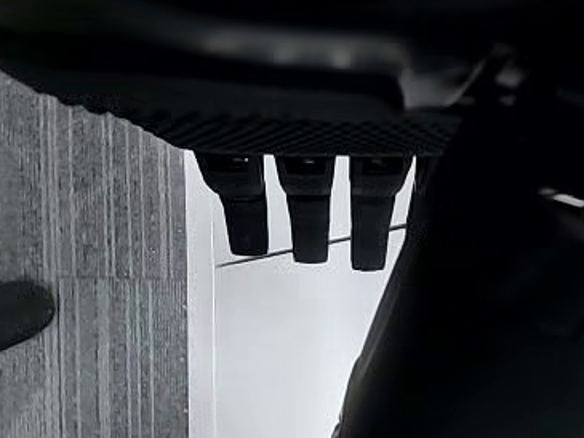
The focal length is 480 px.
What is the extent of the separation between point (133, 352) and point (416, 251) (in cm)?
65.3

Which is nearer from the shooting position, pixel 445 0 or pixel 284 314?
pixel 445 0

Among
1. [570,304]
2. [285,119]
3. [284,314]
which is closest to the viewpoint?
[570,304]

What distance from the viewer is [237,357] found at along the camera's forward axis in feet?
1.759

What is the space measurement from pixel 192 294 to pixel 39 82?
63.2 centimetres

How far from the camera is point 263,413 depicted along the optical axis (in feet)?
1.563

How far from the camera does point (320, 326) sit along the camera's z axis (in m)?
0.399

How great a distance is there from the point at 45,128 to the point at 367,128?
66.4 cm

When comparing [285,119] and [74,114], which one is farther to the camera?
[74,114]

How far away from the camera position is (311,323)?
41.2cm

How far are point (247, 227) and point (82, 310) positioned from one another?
54.0cm

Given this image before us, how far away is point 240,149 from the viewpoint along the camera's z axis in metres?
0.081

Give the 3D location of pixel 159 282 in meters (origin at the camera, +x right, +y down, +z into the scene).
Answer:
(-0.180, 0.089, 0.674)

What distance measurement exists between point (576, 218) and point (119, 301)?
66.1 centimetres

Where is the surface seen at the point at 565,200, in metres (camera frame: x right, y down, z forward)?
(0.027, -0.002, 0.046)

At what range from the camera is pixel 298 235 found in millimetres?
158

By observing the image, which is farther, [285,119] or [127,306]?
[127,306]

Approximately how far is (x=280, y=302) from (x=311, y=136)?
400 millimetres

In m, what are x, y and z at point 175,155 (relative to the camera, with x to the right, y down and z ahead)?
(-0.160, -0.084, 0.720)

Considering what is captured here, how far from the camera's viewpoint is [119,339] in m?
0.635

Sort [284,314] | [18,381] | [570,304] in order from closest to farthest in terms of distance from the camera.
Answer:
[570,304] → [284,314] → [18,381]

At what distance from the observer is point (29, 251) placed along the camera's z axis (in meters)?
0.610

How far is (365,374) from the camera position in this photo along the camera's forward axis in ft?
0.189
